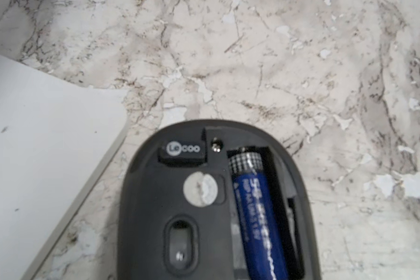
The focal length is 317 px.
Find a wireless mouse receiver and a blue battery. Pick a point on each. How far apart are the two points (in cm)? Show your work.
Wireless mouse receiver: at (184, 151), depth ~ 9.6 cm
Blue battery: at (258, 223), depth ~ 8.8 cm
Offset across the image ~ 2.8 cm
Depth offset = 9.6 - 8.8 = 0.8 cm
Total distance = sqrt(offset across the image**2 + depth offset**2) = sqrt(2.8**2 + 0.8**2) = 2.9 cm
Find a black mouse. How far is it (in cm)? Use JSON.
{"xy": [216, 233], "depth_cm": 8.6}
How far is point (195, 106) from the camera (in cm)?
15.2
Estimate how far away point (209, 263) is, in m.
0.081
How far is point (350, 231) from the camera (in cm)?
12.1
